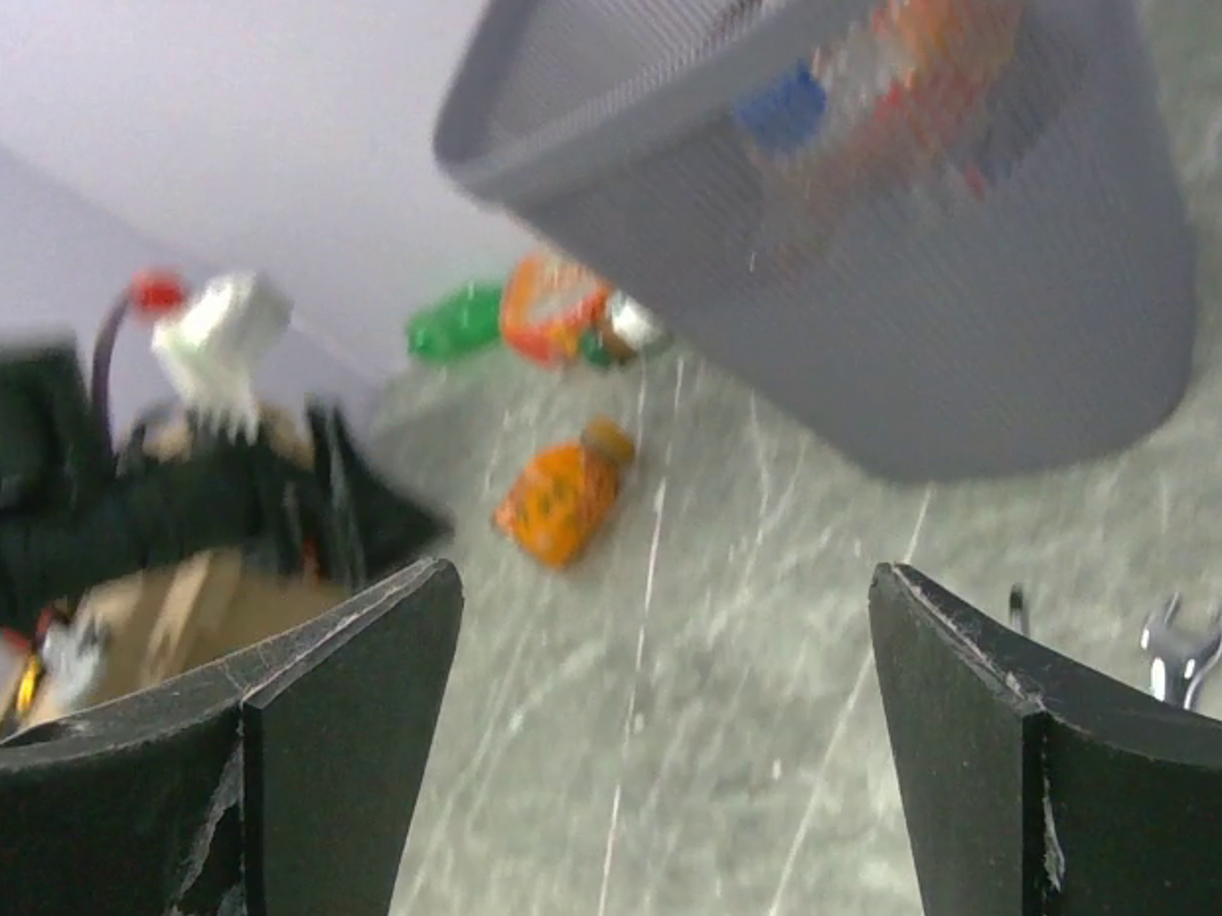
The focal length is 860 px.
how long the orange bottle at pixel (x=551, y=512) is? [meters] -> 0.116
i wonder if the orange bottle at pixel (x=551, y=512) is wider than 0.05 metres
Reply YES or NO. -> YES
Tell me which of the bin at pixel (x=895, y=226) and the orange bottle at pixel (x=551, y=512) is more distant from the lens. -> orange bottle
